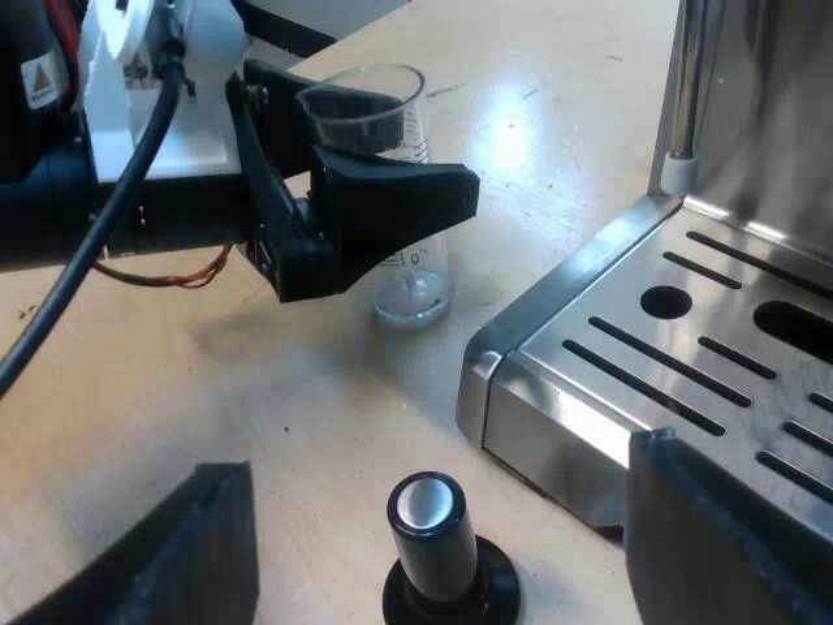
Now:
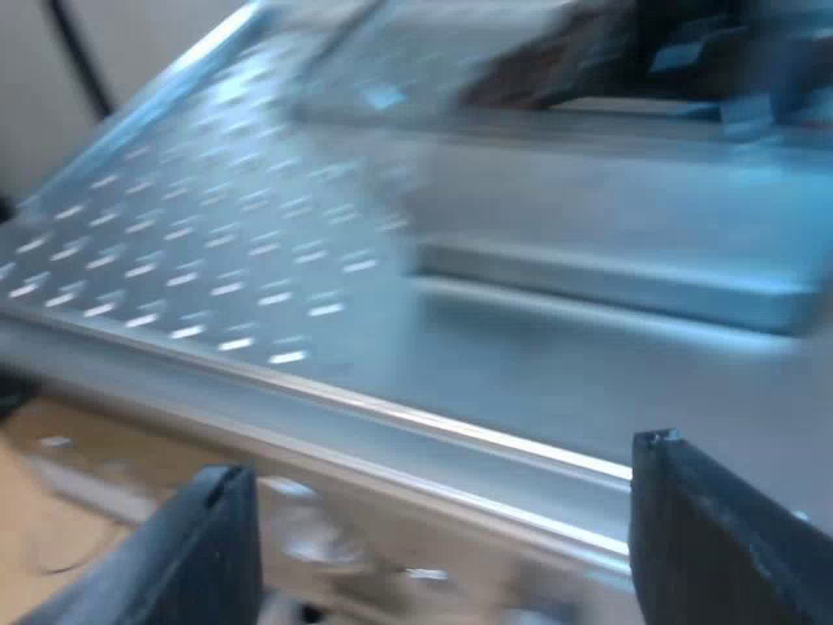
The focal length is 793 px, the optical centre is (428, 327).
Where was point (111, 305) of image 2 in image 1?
out of view
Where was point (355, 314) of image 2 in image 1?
out of view
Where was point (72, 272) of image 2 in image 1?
out of view
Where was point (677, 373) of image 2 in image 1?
out of view
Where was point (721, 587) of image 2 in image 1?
on the gripper
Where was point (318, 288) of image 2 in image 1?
out of view
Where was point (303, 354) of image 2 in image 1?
out of view
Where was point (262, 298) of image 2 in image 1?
out of view
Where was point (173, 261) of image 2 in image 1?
out of view
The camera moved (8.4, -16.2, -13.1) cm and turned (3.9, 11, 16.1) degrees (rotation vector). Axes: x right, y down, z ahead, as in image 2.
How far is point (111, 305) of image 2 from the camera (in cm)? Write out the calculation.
In image 1: out of view, so can't triangulate
Depth by eye: about 23.4 cm
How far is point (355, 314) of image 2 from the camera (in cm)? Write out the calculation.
In image 1: out of view, so can't triangulate
Depth by eye: about 20.9 cm
